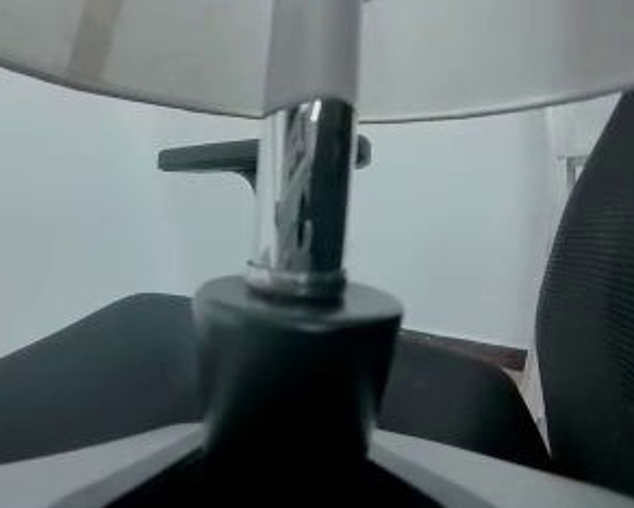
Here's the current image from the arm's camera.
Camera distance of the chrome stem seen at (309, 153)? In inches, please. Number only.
3
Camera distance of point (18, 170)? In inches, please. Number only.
25
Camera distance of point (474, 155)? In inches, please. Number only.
36
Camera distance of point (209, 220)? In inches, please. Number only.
39
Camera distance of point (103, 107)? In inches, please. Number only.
30
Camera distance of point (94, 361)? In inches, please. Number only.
9
